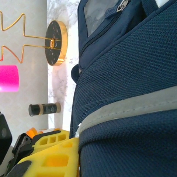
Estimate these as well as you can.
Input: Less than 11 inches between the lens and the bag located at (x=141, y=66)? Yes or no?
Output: yes
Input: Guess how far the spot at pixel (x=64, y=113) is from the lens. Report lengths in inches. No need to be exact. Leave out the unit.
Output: 20
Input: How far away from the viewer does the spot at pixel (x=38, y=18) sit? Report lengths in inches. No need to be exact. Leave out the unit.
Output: 25
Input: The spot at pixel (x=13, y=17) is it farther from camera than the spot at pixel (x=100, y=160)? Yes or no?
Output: yes
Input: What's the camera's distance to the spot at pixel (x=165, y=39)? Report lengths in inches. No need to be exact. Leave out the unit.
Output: 4
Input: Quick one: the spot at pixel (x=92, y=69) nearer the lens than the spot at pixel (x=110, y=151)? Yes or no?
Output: no
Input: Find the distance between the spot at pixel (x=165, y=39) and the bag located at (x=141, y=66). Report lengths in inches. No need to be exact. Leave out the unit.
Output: 1
